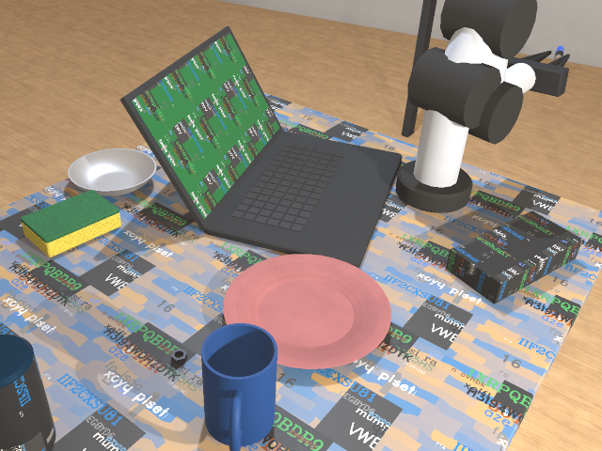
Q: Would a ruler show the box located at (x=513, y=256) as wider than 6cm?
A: Yes.
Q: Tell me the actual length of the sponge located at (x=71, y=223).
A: 12.3cm end to end.
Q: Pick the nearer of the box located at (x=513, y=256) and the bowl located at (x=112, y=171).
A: The box is nearer the lens.
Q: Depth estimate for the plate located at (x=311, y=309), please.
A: Depth: 77.9cm.
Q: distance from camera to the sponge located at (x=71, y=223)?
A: 85.8cm or so.
